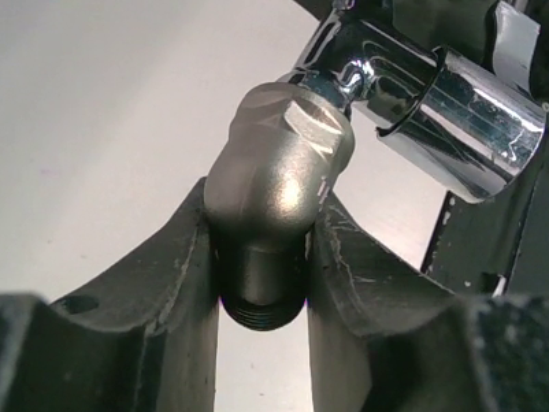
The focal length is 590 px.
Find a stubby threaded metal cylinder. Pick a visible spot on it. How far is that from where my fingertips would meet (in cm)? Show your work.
Where the fingertips would meet: pixel (265, 193), depth ≈ 14.9 cm
Stubby threaded metal cylinder: pixel (286, 153), depth ≈ 10.9 cm
Forward = object depth - fingertip depth = 10.9 - 14.9 = -4.0 cm
Right of the fingertips ≈ 0.4 cm
Down from the fingertips ≈ -1.2 cm
Straight-line distance = √(forward² + right² + down²) = √((-4.0)² + 0.4² + (-1.2)²) = 4.2 cm
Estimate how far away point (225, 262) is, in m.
0.112
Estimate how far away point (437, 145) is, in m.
0.150
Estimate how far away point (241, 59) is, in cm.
44.8
